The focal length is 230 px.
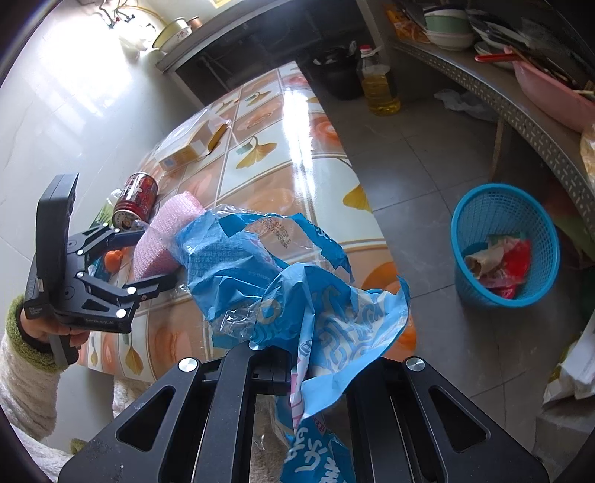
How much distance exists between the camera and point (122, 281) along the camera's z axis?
26.9cm

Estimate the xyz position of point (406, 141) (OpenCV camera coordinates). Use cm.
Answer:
(39.6, -40.0, 75.0)

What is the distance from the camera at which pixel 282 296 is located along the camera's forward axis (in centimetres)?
7.8

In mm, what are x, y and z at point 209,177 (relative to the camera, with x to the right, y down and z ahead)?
(-117, -85, 261)

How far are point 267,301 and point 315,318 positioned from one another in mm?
19

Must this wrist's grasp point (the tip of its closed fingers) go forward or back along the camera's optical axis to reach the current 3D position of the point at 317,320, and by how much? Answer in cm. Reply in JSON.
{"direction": "back", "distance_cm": 4.6}

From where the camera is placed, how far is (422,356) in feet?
1.447

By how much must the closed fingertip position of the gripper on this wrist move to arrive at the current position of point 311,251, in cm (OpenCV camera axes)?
(0.4, -3.3, 1.4)

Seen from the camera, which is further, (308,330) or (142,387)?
(142,387)

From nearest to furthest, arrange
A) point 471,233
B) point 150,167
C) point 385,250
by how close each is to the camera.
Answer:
point 385,250, point 471,233, point 150,167

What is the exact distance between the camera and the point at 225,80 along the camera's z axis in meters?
1.225

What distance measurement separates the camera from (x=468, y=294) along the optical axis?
1.255 ft

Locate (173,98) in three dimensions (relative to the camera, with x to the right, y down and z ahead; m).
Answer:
(-0.655, -0.744, 0.843)

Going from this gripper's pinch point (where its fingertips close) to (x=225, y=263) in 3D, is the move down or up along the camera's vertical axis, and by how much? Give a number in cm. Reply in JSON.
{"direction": "up", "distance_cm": 2.9}

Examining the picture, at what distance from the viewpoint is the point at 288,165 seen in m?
0.197

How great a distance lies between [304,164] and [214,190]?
111 millimetres

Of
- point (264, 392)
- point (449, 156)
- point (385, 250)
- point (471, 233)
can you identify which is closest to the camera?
point (264, 392)

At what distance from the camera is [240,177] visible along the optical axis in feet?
0.730

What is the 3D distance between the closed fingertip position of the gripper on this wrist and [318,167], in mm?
118

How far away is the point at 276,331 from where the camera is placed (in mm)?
80

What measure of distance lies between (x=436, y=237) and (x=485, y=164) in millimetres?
357

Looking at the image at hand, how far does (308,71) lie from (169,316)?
1406 millimetres

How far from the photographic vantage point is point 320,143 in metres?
0.206

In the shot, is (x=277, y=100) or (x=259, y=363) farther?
(x=277, y=100)

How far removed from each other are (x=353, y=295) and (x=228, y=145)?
11.26 inches

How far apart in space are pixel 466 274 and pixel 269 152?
0.342 metres

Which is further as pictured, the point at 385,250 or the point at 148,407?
the point at 385,250
